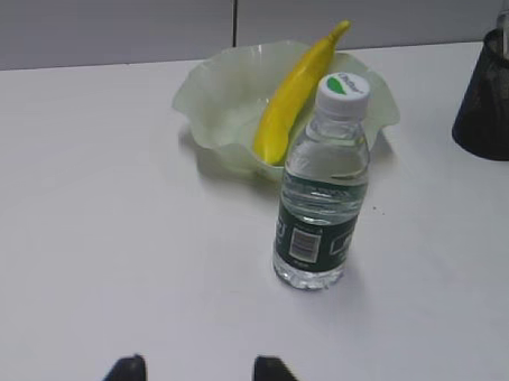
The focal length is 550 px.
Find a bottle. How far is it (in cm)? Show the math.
Location: (327, 157)
Opposite edges: (284, 174), (366, 187)
Size in the image = √((366 − 284)² + (187 − 174)²) = 83 px
True size ≈ 5.6 cm
Depth = focal length × true size ÷ size in the image = 550 × 5.6 ÷ 83 = 37.1 cm
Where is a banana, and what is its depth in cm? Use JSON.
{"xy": [270, 145], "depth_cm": 52.9}
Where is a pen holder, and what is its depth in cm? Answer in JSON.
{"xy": [500, 118], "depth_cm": 52.6}
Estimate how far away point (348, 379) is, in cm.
39.3
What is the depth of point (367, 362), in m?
0.403
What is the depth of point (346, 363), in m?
0.402
